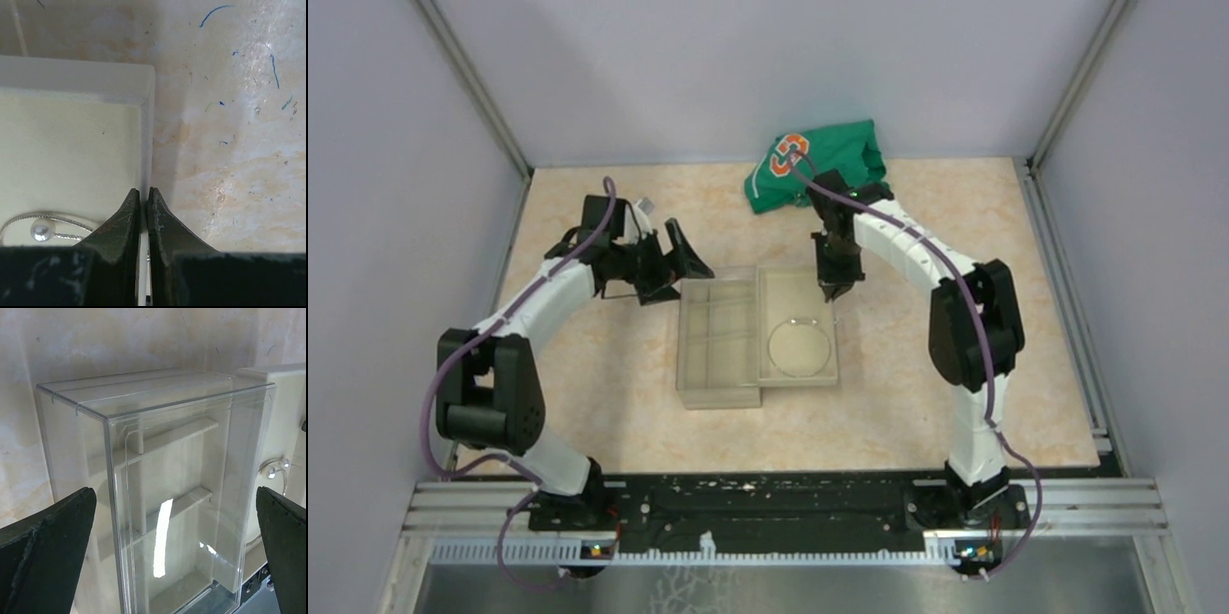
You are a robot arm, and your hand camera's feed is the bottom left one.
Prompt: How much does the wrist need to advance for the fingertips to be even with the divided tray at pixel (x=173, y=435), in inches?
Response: 3.0

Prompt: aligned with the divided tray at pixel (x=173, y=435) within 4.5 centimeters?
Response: Yes

